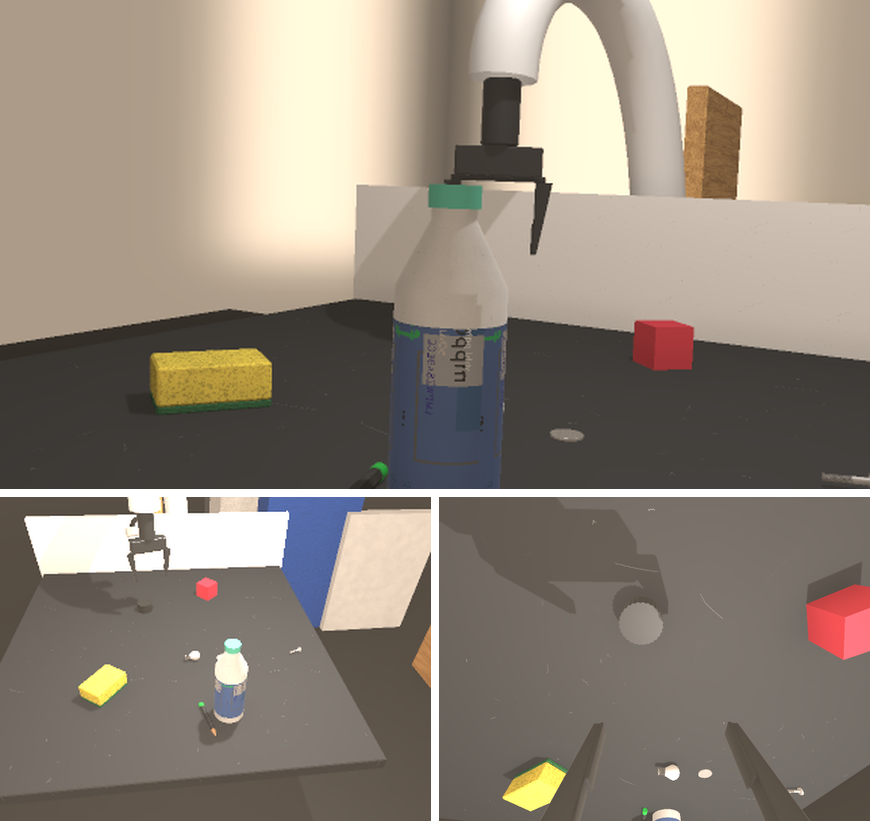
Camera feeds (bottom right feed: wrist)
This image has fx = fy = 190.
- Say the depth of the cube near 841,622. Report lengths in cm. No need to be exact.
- I'd estimate 17 cm.
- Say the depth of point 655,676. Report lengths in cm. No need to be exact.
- I'd estimate 24 cm.
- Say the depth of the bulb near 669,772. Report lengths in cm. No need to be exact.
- I'd estimate 32 cm.
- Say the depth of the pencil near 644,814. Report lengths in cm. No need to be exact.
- I'd estimate 41 cm.
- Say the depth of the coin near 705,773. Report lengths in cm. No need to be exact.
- I'd estimate 35 cm.
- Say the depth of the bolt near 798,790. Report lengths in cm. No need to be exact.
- I'd estimate 38 cm.
